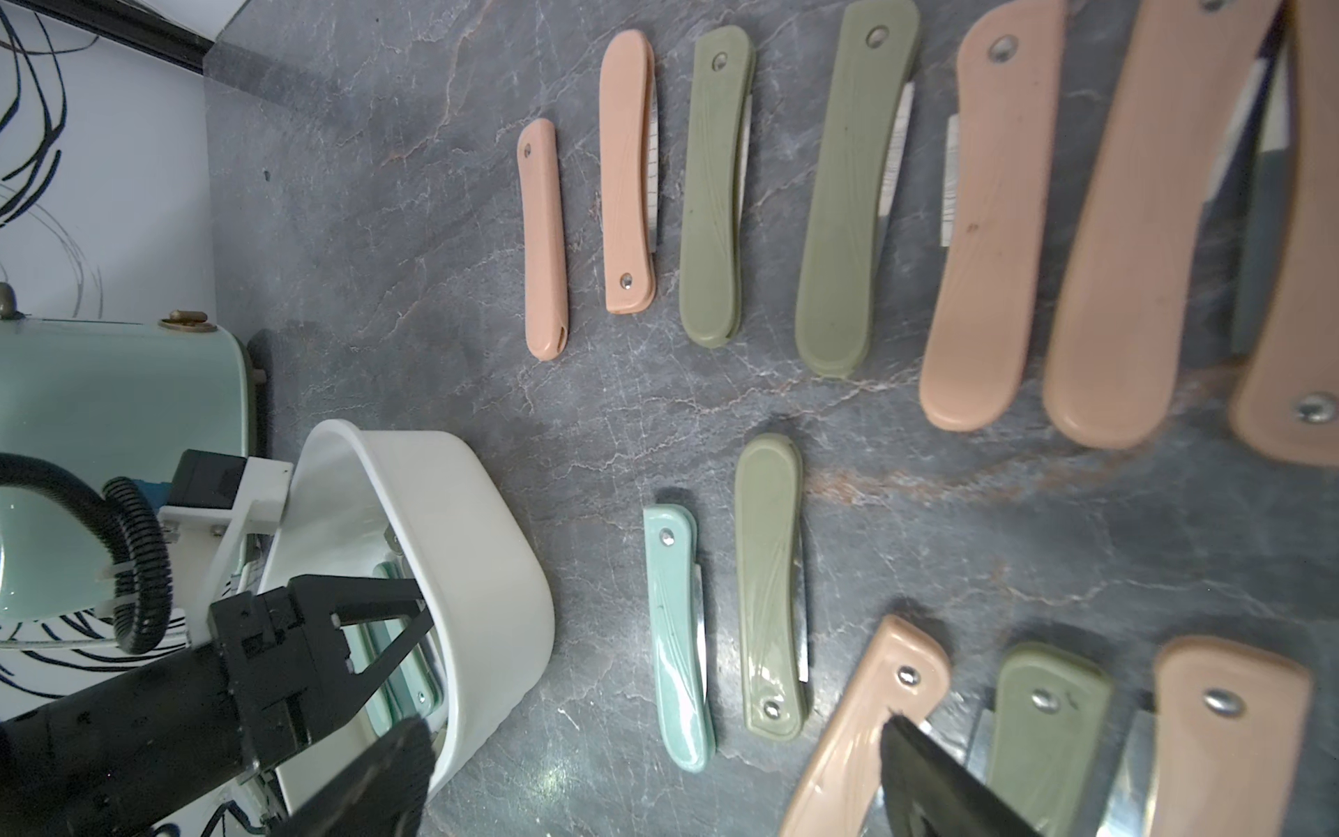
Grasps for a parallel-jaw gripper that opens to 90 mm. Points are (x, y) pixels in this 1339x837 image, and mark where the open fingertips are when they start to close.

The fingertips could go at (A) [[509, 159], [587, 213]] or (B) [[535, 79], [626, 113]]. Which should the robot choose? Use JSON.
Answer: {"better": "A", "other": "misses"}

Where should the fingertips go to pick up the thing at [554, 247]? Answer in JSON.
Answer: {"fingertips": [[522, 254], [581, 234]]}

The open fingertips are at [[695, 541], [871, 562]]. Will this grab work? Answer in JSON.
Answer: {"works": false, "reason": "blocked"}

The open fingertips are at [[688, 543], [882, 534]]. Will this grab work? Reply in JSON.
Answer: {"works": false, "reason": "blocked"}

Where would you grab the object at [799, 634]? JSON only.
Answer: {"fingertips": [[727, 552], [826, 575]]}

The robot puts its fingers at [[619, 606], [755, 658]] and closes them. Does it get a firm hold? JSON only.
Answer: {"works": false, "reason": "blocked"}

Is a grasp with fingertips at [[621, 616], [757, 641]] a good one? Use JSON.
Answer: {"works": false, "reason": "blocked"}

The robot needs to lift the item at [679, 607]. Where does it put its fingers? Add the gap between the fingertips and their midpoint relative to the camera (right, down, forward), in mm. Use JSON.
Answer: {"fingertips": [[647, 624], [722, 643]], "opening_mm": 35, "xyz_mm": [11, 81, 189]}

